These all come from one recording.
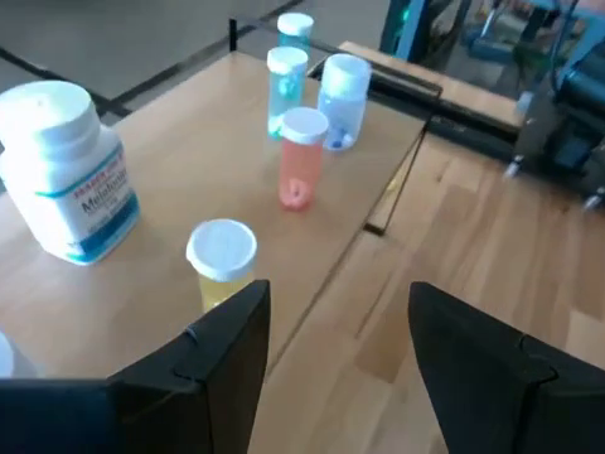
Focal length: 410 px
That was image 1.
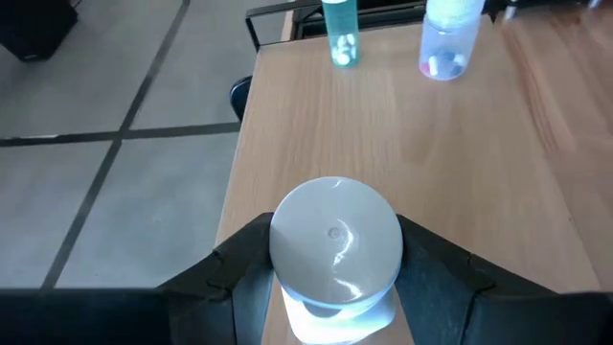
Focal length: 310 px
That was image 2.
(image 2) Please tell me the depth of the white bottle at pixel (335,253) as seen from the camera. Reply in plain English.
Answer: About 3.4 inches from the camera.
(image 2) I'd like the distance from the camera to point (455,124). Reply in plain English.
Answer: 7.9 inches, roughly.
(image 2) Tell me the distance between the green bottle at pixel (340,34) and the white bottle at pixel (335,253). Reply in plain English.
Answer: They're about 7.6 inches apart.
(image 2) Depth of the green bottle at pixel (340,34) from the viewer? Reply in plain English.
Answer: Somewhere near 9.0 inches.
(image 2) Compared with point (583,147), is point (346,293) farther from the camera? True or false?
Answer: False.
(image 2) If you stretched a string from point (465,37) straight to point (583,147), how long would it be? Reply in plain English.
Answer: Straight line: 9.5 inches.
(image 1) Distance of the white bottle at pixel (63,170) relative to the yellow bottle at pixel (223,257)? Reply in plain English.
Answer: My estimate is 3.3 inches.
